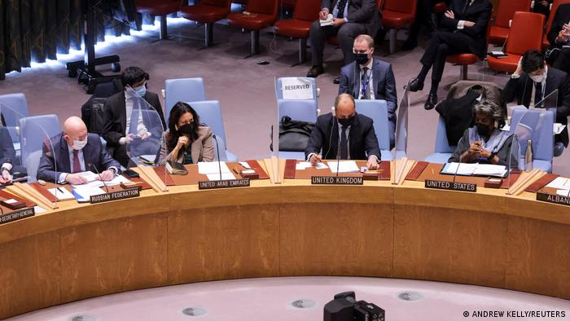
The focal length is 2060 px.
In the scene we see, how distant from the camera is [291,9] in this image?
85.1ft

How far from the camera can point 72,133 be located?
13.0 metres

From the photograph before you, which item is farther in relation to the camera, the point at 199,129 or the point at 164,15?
the point at 164,15

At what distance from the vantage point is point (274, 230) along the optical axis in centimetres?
1284

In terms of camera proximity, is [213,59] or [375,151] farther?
[213,59]

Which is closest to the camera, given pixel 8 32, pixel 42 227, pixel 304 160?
pixel 42 227

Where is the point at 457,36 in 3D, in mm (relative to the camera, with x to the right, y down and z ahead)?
(1697, -1224, 20312)

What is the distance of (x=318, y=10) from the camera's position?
2303 centimetres

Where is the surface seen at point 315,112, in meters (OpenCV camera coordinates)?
(0.23, -0.37, 15.71)

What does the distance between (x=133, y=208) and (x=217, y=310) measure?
78 centimetres

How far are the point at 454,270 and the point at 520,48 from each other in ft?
26.6

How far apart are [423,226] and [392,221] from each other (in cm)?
21

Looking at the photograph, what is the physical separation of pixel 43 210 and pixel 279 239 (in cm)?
183

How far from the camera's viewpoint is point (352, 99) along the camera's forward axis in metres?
14.2

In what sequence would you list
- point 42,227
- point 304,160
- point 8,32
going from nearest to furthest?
point 42,227 < point 304,160 < point 8,32

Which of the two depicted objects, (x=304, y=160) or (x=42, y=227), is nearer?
(x=42, y=227)

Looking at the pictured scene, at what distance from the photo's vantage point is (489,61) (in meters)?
20.4

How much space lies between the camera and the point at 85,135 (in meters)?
13.1

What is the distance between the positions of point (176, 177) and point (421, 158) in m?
5.10

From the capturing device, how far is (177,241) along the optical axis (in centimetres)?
1253

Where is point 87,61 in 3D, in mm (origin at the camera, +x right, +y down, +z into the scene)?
(-2079, -1042, 21703)

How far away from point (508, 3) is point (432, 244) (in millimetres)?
9768

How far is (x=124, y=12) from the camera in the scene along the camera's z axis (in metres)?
22.2
